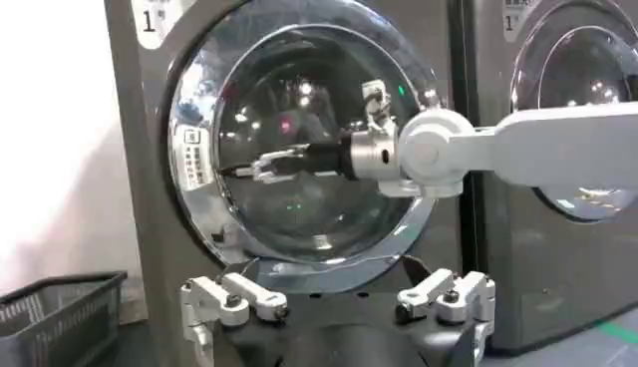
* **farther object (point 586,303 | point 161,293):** point 586,303
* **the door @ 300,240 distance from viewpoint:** 62.6 cm
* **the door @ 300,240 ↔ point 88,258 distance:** 106.6 cm
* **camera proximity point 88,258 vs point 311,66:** point 311,66
